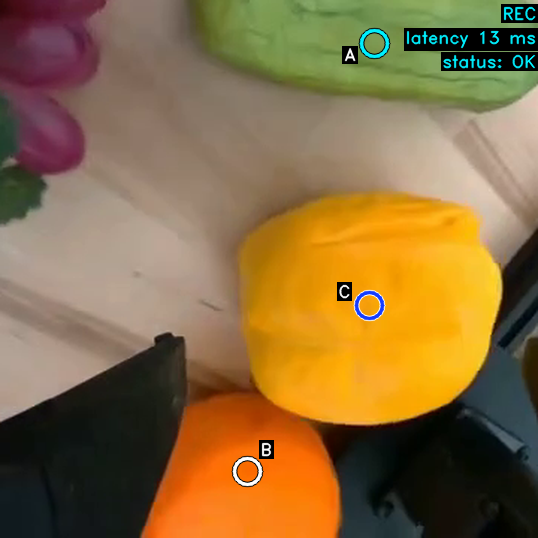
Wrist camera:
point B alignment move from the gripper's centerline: left: 3.4 cm, down: 6.2 cm
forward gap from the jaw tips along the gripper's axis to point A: 5.2 cm
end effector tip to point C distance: 3.4 cm
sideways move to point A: right: 0.5 cm
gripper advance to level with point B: 3.1 cm
